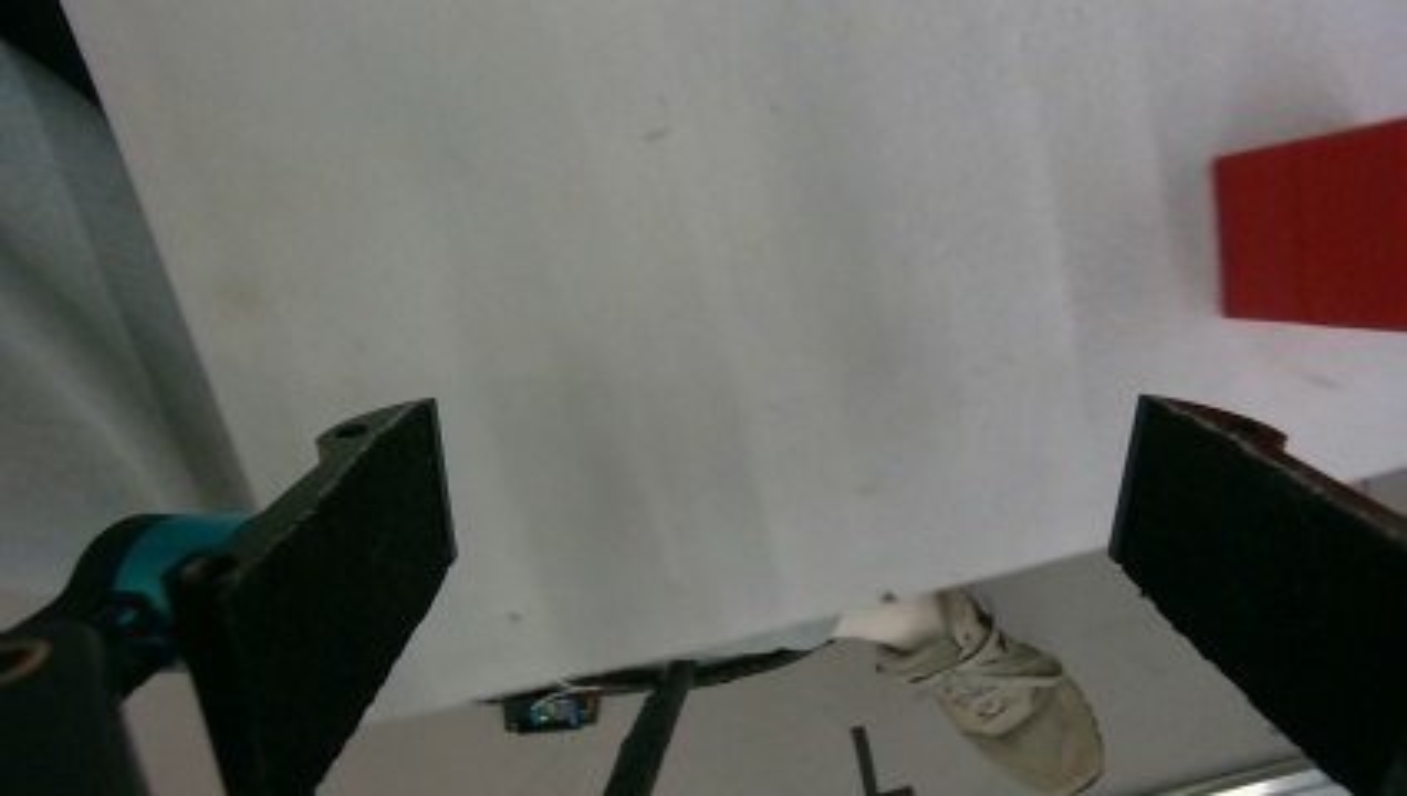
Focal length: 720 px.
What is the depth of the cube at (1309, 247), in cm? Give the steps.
True size ~ 3.1 cm
Endpoints: (1309, 137), (1309, 323)
Size in the image = 323 - 137 = 186 px
Distance = focal length * true size / size in the image = 720 * 3.1 / 186 = 12.0 cm
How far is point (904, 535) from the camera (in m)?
0.15
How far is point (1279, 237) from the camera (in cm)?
12.8
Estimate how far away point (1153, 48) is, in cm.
13.6
